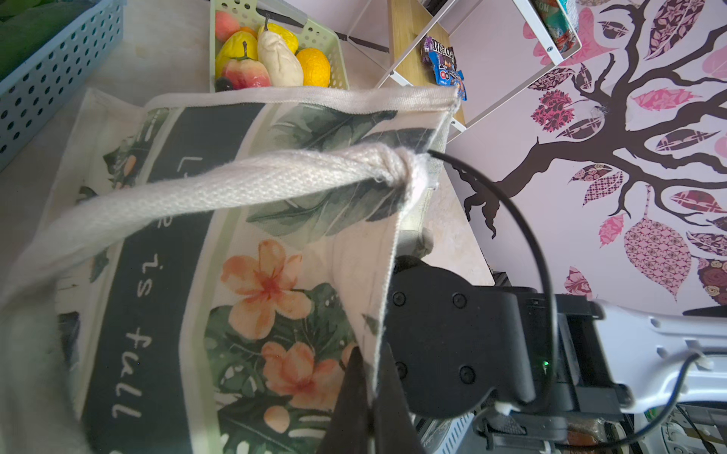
Operator: How far is the spot at pixel (524, 369) from where the picture was taken, in centimetres?
Robot: 10.4
Operator: the depth at the spot at pixel (255, 334), in centimetres?
Robot: 11.7
Operator: Please compute the straight-line distance between the spot at pixel (524, 369) and the spot at pixel (375, 173). Use centimetres.
Robot: 9.7
Operator: how far between the spot at pixel (255, 334) and the spot at pixel (128, 384)
Use centimetres.
Robot: 6.6
Operator: Depth reading at the spot at pixel (502, 258), in centimetres?
Robot: 75.6
